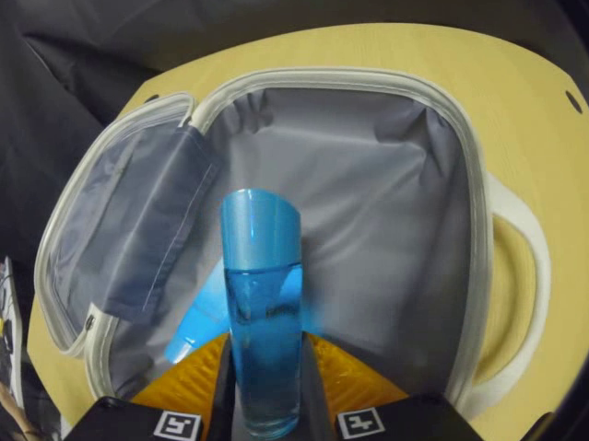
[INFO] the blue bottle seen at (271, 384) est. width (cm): 3.1
